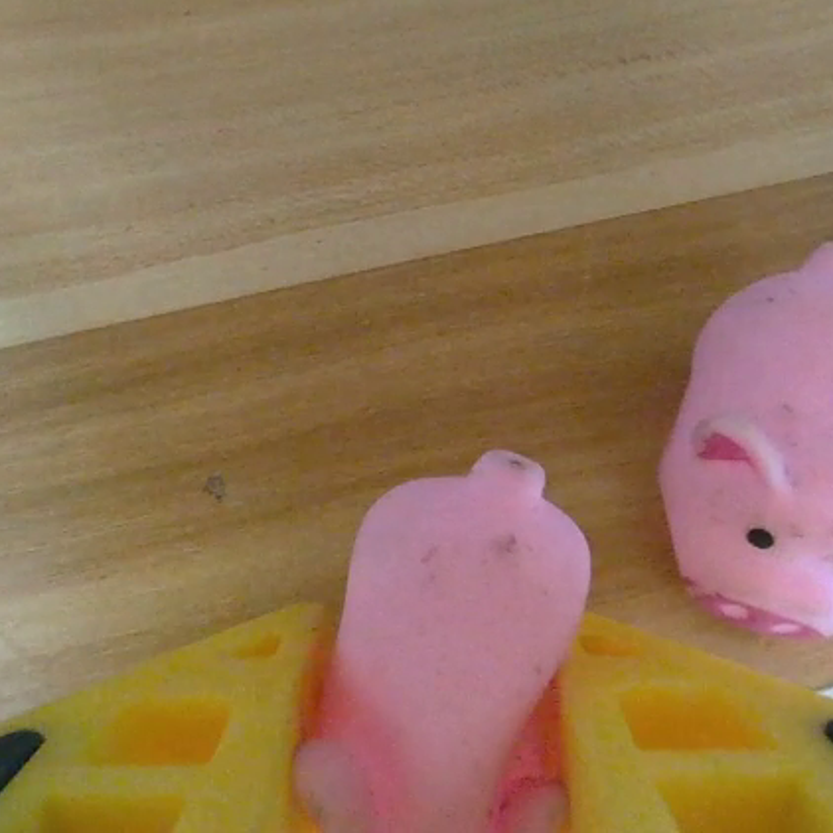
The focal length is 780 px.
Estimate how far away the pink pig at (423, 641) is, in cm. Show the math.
Real size ~ 2.2 cm
Opposite edges: (339, 633), (565, 657)
Size in the image = sqrt((565 - 339)**2 + (657 - 633)**2) = 227 px
Depth = focal length * real size / size in the image = 780 * 2.2 / 227 = 7.6 cm
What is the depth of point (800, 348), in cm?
9.7
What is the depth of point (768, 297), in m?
0.103
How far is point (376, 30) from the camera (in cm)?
15.3
